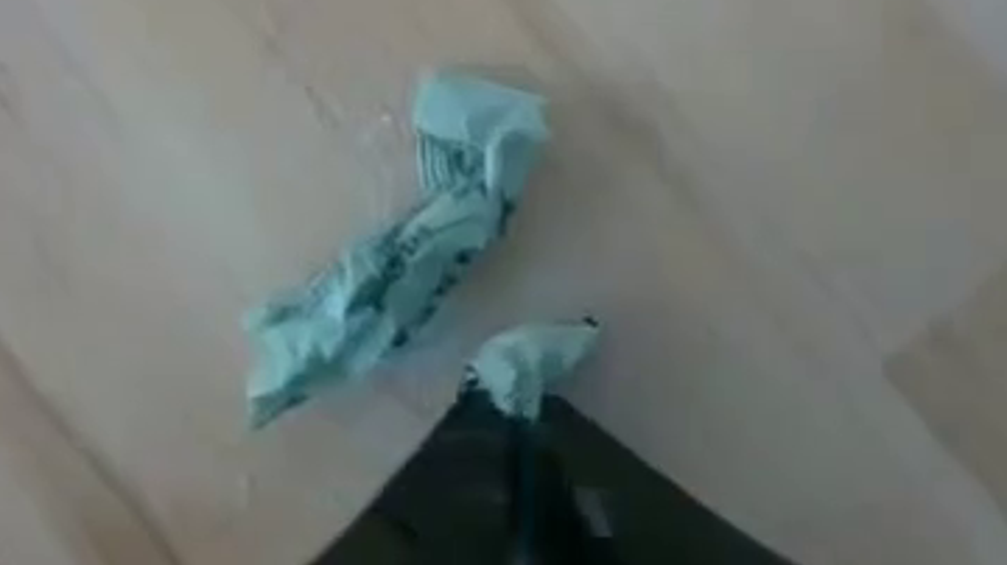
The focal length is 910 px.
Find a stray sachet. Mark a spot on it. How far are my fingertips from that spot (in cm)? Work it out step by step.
Where the fingertips would meet: at (524, 446), depth ≈ 11.0 cm
Stray sachet: at (337, 323), depth ≈ 10.6 cm
Forward = object depth − fingertip depth = 10.6 − 11.0 = -0.4 cm
Right of the fingertips ≈ -2.2 cm
Down from the fingertips ≈ -1.5 cm
Distance = √(forward² + right² + down²) = √((-0.4)² + (-2.2)² + (-1.5)²) = 2.7 cm
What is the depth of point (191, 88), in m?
0.119
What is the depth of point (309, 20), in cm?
12.0
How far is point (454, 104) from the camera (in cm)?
11.1
